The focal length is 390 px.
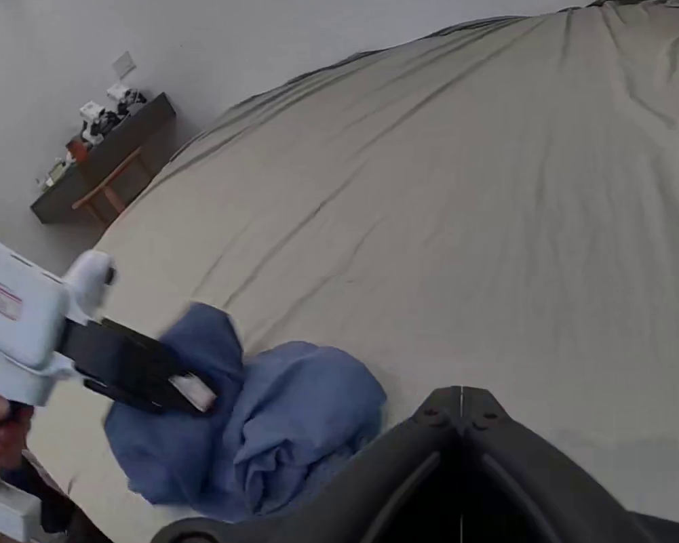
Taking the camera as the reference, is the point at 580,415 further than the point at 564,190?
No

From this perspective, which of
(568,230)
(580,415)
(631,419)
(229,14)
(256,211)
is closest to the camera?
(631,419)

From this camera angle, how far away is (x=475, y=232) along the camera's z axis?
0.39 meters

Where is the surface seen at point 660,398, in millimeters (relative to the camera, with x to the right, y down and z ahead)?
(206, 95, 188)

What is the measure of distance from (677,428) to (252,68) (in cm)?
174.8

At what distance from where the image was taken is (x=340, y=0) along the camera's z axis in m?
1.18

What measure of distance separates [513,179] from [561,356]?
0.817ft

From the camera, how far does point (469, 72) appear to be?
0.75 metres

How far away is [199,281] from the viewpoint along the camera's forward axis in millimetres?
610

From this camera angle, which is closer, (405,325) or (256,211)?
(405,325)

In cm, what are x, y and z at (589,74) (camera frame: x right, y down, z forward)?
(42.7, -35.7, 52.2)

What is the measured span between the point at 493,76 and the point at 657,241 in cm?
55.6

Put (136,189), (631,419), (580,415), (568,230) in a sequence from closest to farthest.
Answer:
1. (631,419)
2. (580,415)
3. (568,230)
4. (136,189)

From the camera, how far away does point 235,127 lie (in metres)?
1.30

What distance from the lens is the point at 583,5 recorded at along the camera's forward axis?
87.1 centimetres

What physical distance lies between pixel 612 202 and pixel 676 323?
0.529 feet

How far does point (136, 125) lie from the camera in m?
1.63

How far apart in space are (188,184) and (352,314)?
85.2 cm

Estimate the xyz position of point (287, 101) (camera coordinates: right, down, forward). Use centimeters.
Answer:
(-20.2, -55.9, 123.2)

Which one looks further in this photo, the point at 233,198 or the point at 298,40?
the point at 298,40

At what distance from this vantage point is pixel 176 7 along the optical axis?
4.530 ft

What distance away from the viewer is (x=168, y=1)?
1.36 metres

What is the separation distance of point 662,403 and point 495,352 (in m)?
0.14
